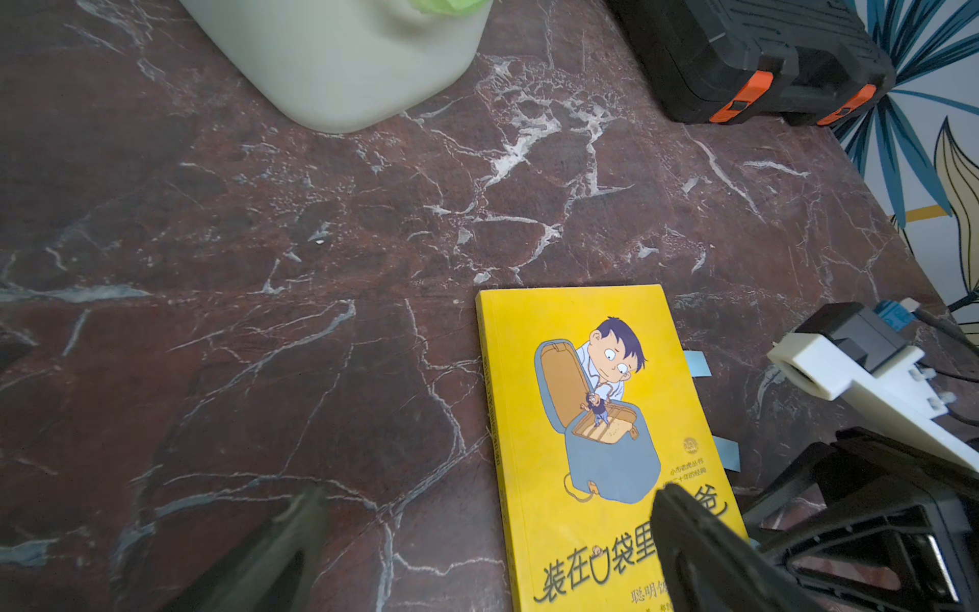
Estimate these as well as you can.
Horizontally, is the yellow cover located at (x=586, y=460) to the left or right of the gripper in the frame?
right
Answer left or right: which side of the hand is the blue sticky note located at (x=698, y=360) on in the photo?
right
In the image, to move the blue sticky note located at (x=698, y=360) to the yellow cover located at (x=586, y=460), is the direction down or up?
down
